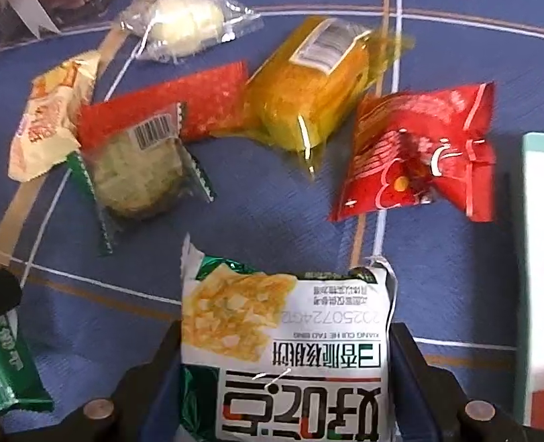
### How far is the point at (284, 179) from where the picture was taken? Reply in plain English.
The point at (284, 179) sits about 21.8cm away.

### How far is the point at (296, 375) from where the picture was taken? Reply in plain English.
The point at (296, 375) sits about 9.5cm away.

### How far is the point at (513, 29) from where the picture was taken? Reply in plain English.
The point at (513, 29) sits about 24.2cm away.

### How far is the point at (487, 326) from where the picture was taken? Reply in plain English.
The point at (487, 326) sits about 16.3cm away.

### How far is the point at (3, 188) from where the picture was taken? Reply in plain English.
The point at (3, 188) sits about 26.4cm away.

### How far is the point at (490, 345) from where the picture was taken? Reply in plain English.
The point at (490, 345) sits about 15.9cm away.

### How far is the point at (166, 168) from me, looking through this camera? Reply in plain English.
21.0cm, roughly.

